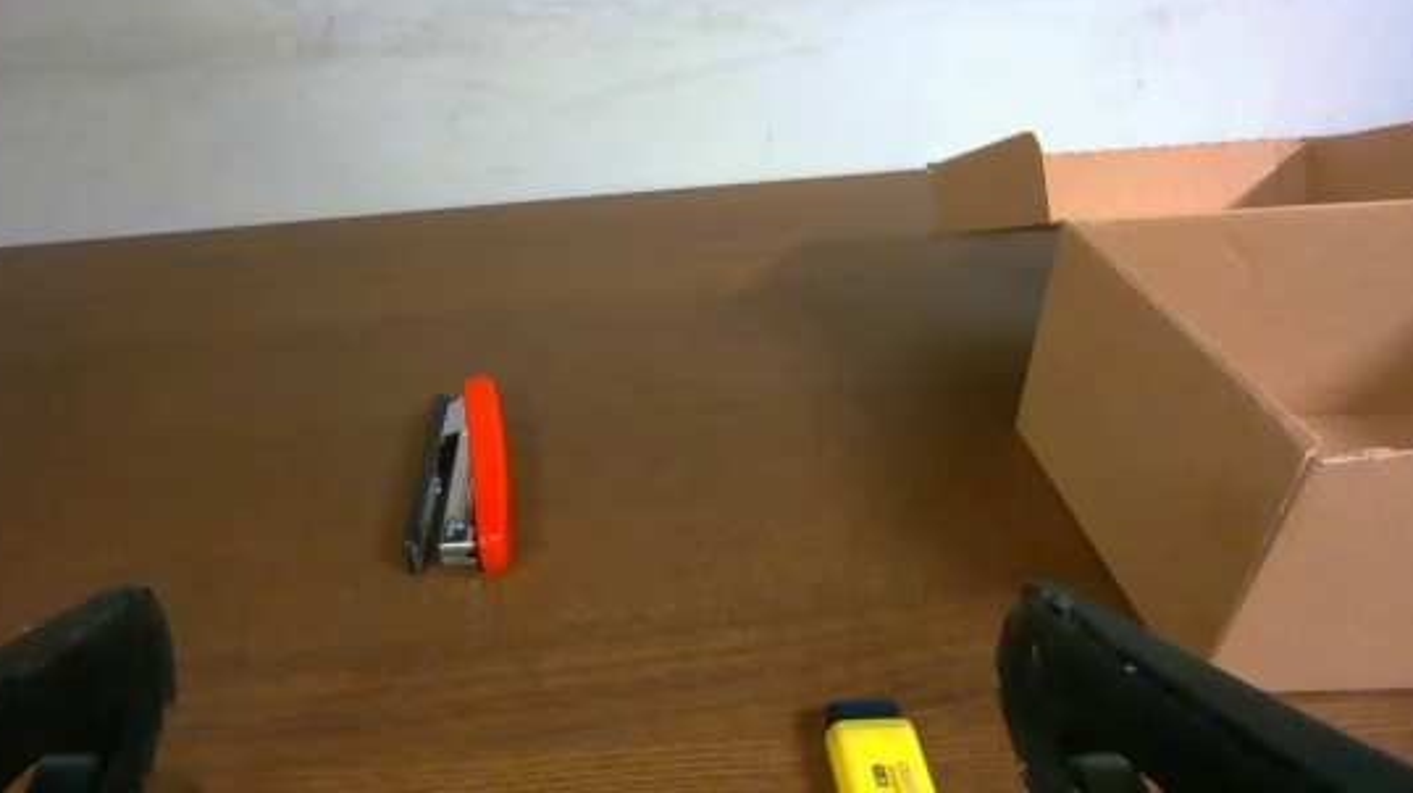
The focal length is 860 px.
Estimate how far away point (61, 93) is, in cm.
57.4
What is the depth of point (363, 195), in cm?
62.2
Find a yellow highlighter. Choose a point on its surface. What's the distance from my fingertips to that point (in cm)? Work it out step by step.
Where the fingertips would meet: pixel (583, 625), depth: about 9.5 cm
Yellow highlighter: pixel (873, 749), depth: about 24.2 cm
Forward = object depth - fingertip depth = 24.2 - 9.5 = 14.7 cm
Right of the fingertips: about 8.1 cm
Down from the fingertips: about 8.8 cm
Total distance = sqrt(forward^2 + right^2 + down^2) = sqrt(14.7^2 + 8.1^2 + 8.8^2) = 19.0 cm
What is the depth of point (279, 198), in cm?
62.0
